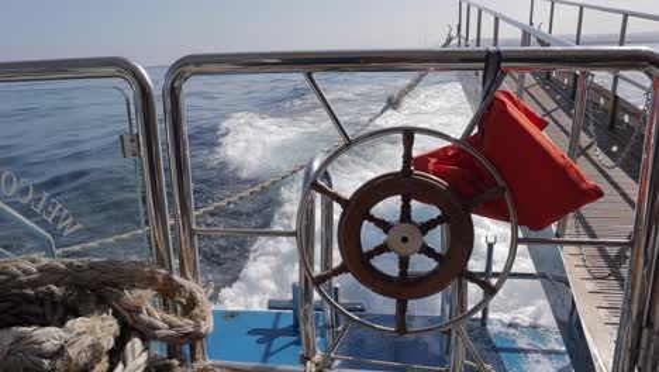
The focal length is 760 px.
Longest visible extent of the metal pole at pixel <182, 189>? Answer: 89 cm end to end.
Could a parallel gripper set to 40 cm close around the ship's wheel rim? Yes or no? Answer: No
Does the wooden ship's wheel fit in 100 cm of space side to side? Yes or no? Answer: Yes
